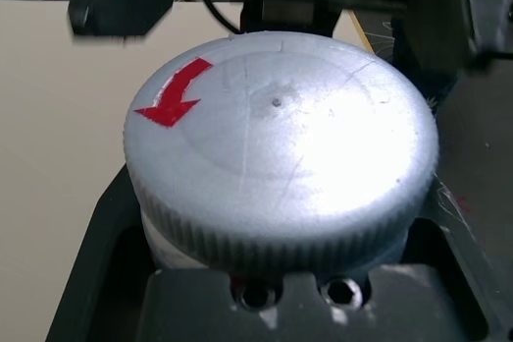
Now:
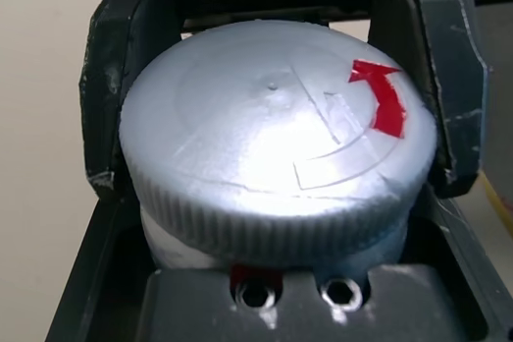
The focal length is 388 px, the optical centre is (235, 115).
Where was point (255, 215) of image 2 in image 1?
moved
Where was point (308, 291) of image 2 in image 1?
on the gripper
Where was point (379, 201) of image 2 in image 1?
moved
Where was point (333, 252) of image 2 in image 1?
on the gripper
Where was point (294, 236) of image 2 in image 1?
on the gripper
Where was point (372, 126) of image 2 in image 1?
moved
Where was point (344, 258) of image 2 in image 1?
on the gripper
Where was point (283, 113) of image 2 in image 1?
moved
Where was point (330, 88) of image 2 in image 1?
moved
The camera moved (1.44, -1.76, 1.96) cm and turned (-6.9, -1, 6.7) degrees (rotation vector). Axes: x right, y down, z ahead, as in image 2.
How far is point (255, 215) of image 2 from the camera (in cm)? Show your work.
Match in image 1: it moved, so can't triangulate
Depth by eye ≈ 6.0 cm
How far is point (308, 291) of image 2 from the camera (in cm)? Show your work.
Match in image 1: it moves with the camera, so can't triangulate
Depth by eye ≈ 6.3 cm
